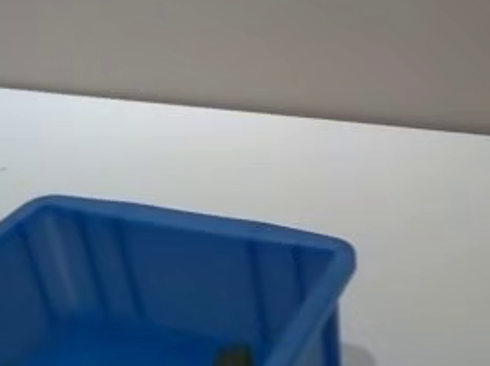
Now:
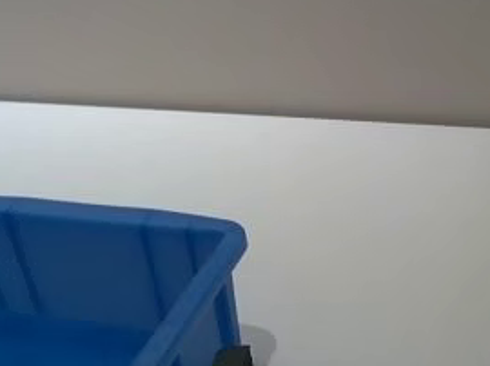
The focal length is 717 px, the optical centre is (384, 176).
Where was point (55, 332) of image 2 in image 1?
[156, 338]
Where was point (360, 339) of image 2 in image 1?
[462, 365]
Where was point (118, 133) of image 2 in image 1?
[213, 135]
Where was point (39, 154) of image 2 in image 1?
[136, 154]
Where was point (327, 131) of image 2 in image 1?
[422, 141]
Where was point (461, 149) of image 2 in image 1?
out of view
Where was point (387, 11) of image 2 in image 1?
out of view
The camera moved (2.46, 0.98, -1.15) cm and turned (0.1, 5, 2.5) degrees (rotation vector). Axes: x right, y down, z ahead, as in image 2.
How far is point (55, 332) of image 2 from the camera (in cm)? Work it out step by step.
Match in image 1: (156, 338)
Lens distortion: small
Without the rotation = (156, 338) rotated by (-0.1, -5, -2.5) degrees = (93, 356)
Disparity in x = 93 - 55 = 38 px
Pixels from centre = 93 - 384 = -291 px
Depth = (focal length * move right - pixels from centre * move ahead) / disparity = (717 * 2.46 - (-291) * (-1.15)) / 38 = (1763.82 - 334.65) / 38 = 1429.17 / 38 = 37.6 cm
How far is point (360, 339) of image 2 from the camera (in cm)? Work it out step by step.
Match in image 1: (462, 365)
Lens distortion: small
Without the rotation = (462, 365) rotated by (-0.1, -5, -2.5) degrees = (407, 363)
Disparity in x = 407 - 360 = 47 px
Pixels from centre = 407 - 384 = 23 px
Depth = (focal length * move right - pixels from centre * move ahead) / disparity = (717 * 2.46 - 23 * (-1.15)) / 47 = (1763.82 - (-26.45)) / 47 = 1790.27 / 47 = 38.1 cm
